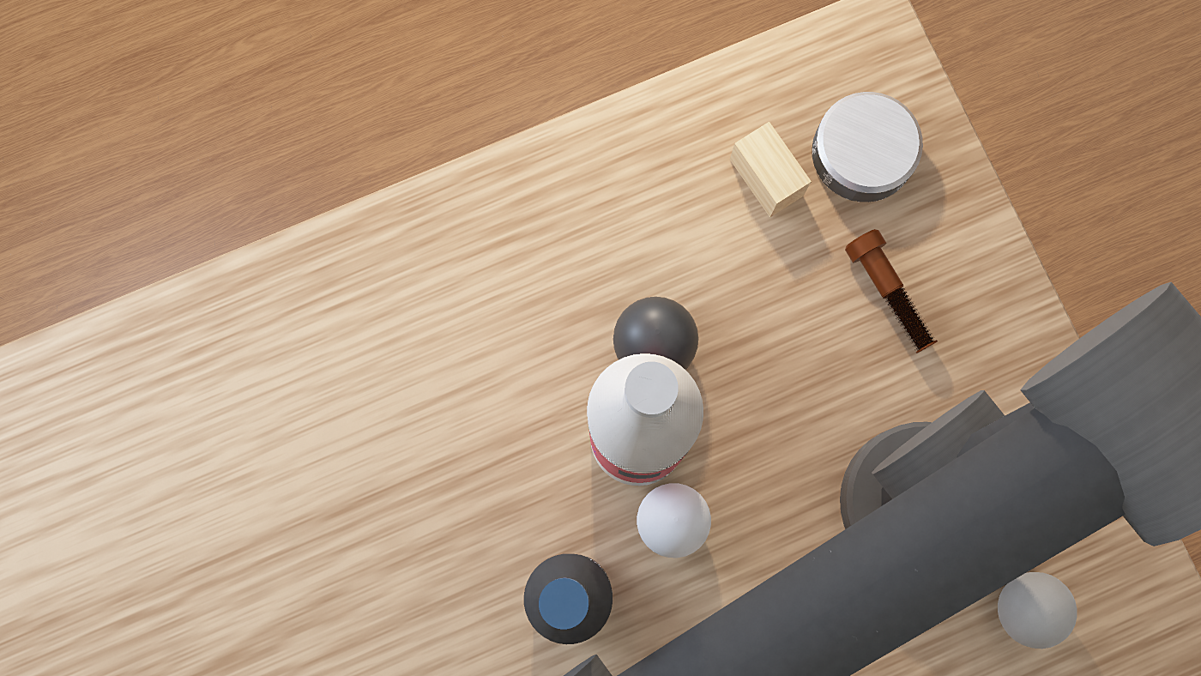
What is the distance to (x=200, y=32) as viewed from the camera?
5.910 ft

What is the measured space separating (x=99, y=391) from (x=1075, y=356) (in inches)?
29.31

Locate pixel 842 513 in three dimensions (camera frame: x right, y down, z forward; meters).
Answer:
(0.189, 0.137, 0.983)

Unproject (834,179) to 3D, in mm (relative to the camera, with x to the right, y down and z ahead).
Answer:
(187, -127, 1012)

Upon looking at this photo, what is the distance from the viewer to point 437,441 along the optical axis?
100.6 centimetres

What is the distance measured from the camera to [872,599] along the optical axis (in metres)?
0.690

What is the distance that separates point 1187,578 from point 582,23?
114.2 centimetres

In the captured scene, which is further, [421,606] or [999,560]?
[421,606]

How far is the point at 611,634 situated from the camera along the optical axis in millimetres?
980

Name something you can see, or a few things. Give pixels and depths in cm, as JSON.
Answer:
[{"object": "ball", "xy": [673, 520], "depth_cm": 93.8}]

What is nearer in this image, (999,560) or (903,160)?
(999,560)

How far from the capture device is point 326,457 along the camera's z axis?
1004mm

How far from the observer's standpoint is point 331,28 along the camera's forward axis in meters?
1.801

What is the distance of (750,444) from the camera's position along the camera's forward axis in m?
1.005

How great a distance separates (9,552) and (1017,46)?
1448 mm

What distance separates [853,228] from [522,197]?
0.896 feet

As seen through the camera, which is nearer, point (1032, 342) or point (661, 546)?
point (661, 546)

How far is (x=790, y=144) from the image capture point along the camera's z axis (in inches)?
41.23
